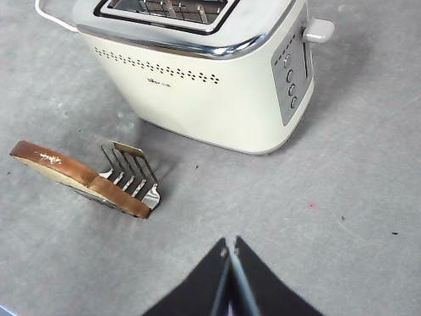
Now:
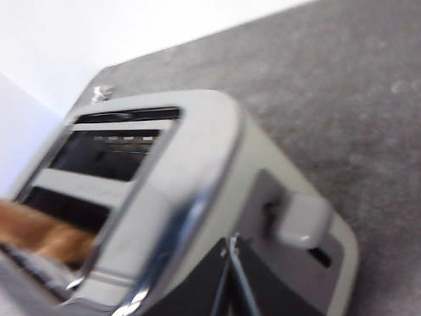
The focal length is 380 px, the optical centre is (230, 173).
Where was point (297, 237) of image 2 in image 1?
[318, 38]
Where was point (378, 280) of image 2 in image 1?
[318, 104]
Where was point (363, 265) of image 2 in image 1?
[311, 98]
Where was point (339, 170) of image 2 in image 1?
hidden
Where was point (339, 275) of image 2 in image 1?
[308, 88]
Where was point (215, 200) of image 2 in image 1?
[293, 3]
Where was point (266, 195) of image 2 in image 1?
[304, 16]
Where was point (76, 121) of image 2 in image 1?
out of view
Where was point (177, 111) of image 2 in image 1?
out of view
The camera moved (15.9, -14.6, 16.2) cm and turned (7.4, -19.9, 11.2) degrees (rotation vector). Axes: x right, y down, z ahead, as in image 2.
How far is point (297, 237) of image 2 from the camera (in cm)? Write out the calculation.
Same point in image 1: (318, 38)
Lens distortion: small
Corrected for the turn = (318, 38) rotated by (-7.4, 19.9, -11.2) degrees = (439, 47)
Parallax in y = 47 − 237 = -190 px
Pixels from centre = 47 − 173 = -126 px
Depth = (focal length × move down − pixels from centre × move ahead) ÷ parallax = (380 × (-14.6) − (-126) × 16.2) ÷ (-190) = (-5548 − (-2041.2)) ÷ (-190) = -3506.8 ÷ (-190) = 18.5 cm
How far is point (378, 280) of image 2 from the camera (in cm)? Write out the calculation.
Same point in image 1: (318, 104)
Lens distortion: small
Corrected for the turn = (318, 104) rotated by (-7.4, 19.9, -11.2) degrees = (458, 116)
Parallax in y = 116 − 280 = -164 px
Pixels from centre = 116 − 173 = -57 px
Depth = (focal length × move down − pixels from centre × move ahead) ÷ parallax = (380 × (-14.6) − (-57) × 16.2) ÷ (-164) = (-5548 − (-923.4)) ÷ (-164) = -4624.6 ÷ (-164) = 28.2 cm
